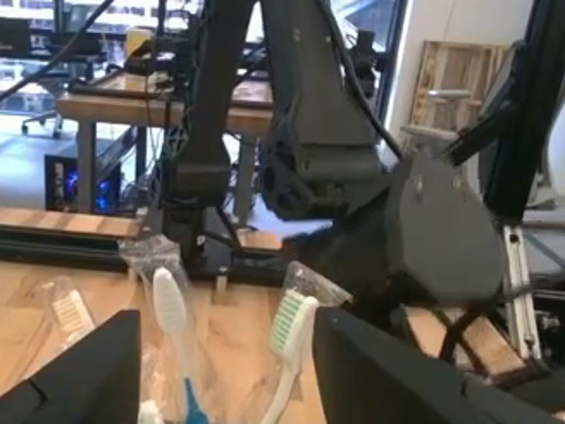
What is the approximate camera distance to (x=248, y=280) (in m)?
0.69

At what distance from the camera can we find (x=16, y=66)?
12.708 ft

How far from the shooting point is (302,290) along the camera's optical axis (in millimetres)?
245

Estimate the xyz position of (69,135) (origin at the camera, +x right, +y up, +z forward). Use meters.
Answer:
(-1.627, 0.594, 4.095)

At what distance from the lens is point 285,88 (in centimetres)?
38.0

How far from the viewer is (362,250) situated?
301 millimetres

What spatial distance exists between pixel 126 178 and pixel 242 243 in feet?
7.21

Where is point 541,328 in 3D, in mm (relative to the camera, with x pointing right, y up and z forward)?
(309, -142, 733)

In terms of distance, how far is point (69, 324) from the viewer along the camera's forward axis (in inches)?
10.25

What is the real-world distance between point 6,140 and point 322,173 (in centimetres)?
432.1

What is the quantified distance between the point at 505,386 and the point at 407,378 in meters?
0.28

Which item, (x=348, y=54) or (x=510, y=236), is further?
(x=510, y=236)

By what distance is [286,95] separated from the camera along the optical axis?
1.243 ft

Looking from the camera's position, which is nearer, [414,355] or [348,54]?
[414,355]

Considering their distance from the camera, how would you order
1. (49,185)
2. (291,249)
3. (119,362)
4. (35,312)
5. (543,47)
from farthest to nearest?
(49,185) > (543,47) > (35,312) > (291,249) > (119,362)

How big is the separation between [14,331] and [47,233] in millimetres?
221

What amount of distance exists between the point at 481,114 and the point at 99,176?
5.813ft

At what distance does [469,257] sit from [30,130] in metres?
4.38

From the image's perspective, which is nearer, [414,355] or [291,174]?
[414,355]

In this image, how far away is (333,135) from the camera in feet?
1.23

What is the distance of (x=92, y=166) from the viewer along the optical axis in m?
2.00

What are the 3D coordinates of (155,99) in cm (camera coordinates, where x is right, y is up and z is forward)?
(-45.2, 40.2, 195.5)

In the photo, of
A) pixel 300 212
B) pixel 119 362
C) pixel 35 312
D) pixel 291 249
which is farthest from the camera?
pixel 35 312
